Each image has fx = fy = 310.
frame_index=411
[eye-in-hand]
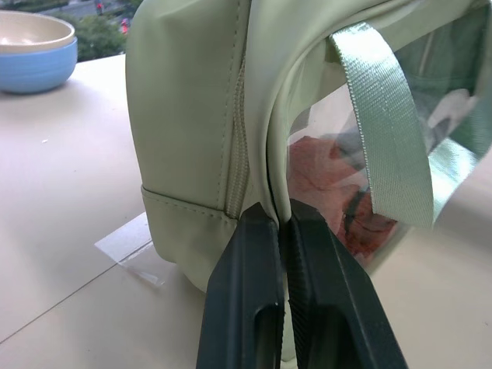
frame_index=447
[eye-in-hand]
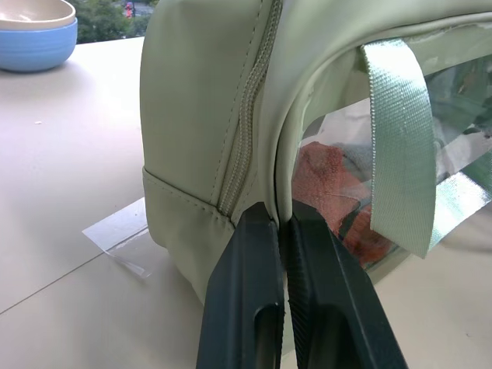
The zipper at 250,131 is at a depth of 10 cm.
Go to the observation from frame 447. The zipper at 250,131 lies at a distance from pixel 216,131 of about 2 cm.
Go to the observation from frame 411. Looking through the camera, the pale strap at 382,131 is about 9 cm away.
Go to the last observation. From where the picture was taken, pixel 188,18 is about 11 cm away.
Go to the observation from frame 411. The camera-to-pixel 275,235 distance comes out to 7 cm.
